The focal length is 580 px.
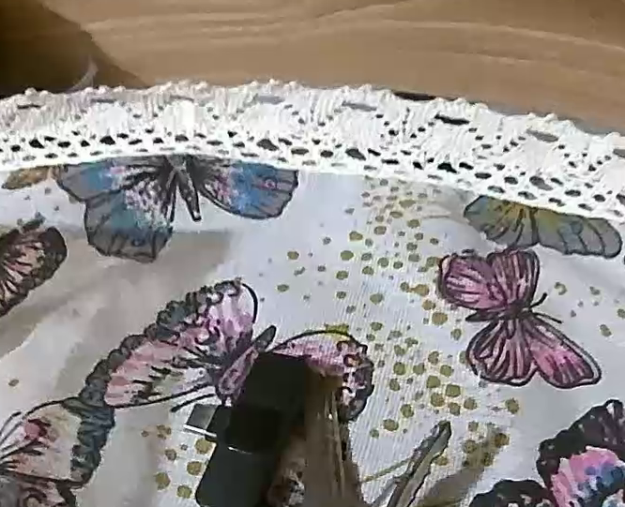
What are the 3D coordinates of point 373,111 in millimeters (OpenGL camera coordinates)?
(21, 51, -203)

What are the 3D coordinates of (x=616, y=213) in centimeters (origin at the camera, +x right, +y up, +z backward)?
(10.6, 1.9, -18.5)

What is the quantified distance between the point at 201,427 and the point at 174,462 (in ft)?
0.037

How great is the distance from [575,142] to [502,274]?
0.209 feet

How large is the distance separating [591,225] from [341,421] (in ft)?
0.372

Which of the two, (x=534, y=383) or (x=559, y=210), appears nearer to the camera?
(x=534, y=383)

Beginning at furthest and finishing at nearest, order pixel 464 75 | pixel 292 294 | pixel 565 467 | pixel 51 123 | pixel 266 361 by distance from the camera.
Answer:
pixel 464 75, pixel 51 123, pixel 292 294, pixel 266 361, pixel 565 467

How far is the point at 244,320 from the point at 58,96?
0.412ft

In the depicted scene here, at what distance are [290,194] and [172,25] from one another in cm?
13.7

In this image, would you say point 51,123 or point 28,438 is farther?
point 51,123

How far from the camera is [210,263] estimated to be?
0.590 feet

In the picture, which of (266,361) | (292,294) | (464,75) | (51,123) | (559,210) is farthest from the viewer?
(464,75)

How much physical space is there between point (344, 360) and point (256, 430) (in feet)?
0.106

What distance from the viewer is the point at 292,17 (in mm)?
262

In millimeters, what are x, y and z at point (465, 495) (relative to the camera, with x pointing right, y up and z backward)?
(36, -55, -122)

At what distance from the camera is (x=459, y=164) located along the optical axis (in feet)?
0.657

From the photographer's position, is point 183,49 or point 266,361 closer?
point 266,361

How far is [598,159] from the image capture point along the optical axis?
189 mm

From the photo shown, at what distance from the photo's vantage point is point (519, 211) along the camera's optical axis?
0.621 ft

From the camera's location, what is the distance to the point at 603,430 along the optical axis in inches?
5.16

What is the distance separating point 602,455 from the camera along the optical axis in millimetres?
126

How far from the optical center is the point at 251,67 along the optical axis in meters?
0.282

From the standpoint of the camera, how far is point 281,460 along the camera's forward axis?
0.130 m
